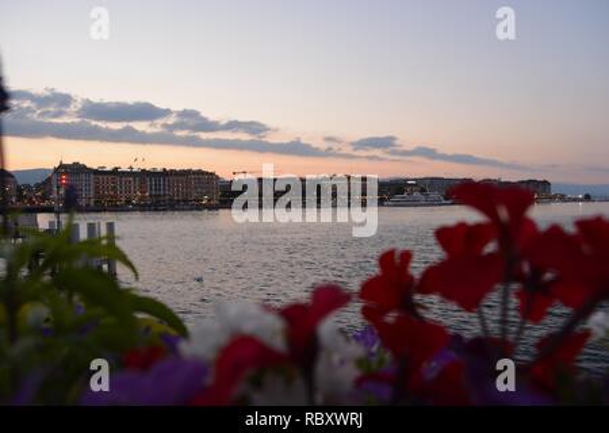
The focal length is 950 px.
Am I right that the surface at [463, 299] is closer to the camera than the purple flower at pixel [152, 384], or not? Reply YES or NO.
NO
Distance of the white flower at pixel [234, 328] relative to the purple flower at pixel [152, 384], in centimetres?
5.2 centimetres
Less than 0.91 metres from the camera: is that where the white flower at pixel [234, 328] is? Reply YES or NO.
YES
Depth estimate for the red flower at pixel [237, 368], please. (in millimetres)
472 millimetres
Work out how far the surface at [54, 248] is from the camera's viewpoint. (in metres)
0.757 metres
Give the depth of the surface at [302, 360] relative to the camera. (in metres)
0.500 metres
